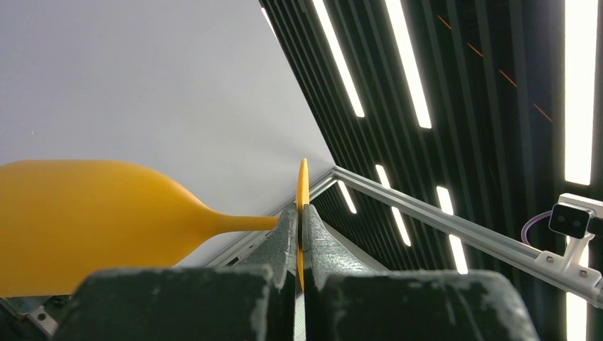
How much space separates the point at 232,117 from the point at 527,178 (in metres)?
1.735

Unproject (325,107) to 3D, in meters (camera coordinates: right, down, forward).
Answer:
(0.191, -0.647, 3.106)

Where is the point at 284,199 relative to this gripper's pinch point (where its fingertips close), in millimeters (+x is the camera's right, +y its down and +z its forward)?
(-62, 65, 760)

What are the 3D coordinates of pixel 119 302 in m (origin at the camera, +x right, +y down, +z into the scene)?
(-0.019, 0.013, 0.031)

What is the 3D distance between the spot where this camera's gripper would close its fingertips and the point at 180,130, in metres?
0.658

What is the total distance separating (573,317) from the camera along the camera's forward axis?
6.282 ft

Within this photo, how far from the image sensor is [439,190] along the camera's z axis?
2464 millimetres

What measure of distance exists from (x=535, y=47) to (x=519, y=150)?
620 millimetres

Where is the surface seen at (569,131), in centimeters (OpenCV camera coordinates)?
(118.7, -17.9, 136.8)

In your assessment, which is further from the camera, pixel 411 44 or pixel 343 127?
pixel 343 127

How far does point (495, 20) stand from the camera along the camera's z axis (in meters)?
1.439

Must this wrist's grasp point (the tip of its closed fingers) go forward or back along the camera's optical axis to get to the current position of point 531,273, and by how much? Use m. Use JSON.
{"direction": "forward", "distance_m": 0.343}

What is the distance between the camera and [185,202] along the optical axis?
13.7cm

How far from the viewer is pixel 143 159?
2.310 ft

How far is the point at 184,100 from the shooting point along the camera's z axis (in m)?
0.714

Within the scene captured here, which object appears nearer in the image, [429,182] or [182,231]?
[182,231]

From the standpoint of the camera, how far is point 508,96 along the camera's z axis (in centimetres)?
161.1

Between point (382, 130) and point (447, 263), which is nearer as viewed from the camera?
point (382, 130)

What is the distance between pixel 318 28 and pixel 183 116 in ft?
6.985

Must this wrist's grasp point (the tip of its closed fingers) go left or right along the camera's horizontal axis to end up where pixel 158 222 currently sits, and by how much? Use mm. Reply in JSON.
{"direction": "left", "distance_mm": 60}

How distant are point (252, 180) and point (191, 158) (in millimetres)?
173

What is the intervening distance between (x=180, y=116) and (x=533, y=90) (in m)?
1.594

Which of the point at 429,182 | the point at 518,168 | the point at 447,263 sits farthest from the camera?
the point at 447,263

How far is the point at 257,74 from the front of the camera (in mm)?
780

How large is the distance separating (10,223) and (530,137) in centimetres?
195.0

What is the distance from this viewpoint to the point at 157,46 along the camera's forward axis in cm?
66.2

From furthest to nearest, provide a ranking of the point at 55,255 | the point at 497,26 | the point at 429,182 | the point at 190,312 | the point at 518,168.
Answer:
the point at 429,182 > the point at 518,168 > the point at 497,26 > the point at 55,255 > the point at 190,312
